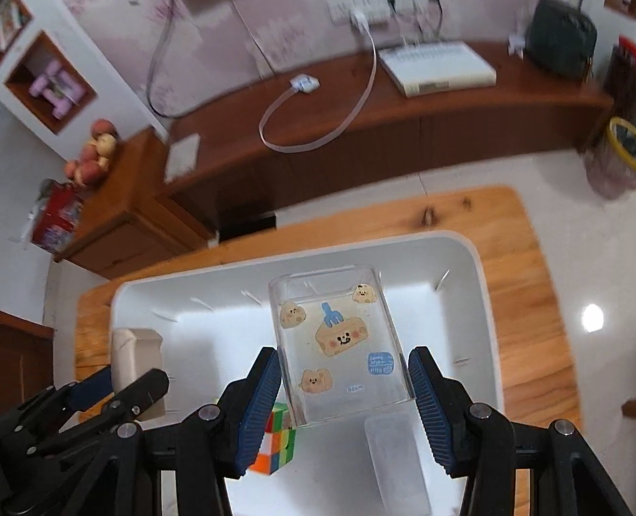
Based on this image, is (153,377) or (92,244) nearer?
(153,377)

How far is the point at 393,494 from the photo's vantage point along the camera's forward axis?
14.7 cm

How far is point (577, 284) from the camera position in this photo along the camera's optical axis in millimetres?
735

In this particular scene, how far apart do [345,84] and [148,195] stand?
70.6 centimetres

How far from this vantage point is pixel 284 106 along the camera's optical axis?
2.763ft

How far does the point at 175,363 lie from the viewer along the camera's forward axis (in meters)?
0.286

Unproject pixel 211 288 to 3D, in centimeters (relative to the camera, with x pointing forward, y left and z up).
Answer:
(24.8, 9.4, -2.6)

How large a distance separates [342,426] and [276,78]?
42.56 inches

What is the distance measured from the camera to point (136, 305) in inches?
10.01

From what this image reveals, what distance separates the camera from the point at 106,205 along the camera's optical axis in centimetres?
75.2

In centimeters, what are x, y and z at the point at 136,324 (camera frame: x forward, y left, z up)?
(25.2, 18.3, -6.2)

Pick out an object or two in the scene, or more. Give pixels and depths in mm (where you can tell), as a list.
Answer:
- clear sticker-covered box [337,346]
- flat case [397,462]: 156 mm
- puzzle cube [277,443]: 191 mm

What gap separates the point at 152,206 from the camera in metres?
0.841

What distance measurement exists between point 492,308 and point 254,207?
3.113 feet

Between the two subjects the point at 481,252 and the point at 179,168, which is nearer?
the point at 481,252

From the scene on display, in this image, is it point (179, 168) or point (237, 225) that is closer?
point (179, 168)

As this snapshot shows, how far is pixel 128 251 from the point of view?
89.2 centimetres

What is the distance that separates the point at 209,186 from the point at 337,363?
906mm
